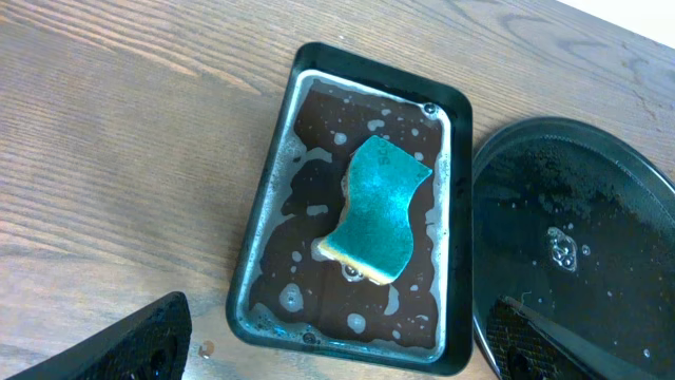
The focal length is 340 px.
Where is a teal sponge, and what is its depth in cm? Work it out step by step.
Location: (382, 211)
Edge pixels: (354, 270), (405, 151)
Span in pixels = √((405 − 354)² + (270 − 151)²) = 129 px
Physical span ≈ 11.6 cm
Distance = focal length × physical span ÷ span in pixels = 340 × 11.6 ÷ 129 = 30.6 cm
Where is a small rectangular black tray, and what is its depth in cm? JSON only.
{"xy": [276, 228], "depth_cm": 28.3}
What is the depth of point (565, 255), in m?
0.361
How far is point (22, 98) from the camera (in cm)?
27.5
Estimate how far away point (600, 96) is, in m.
0.488
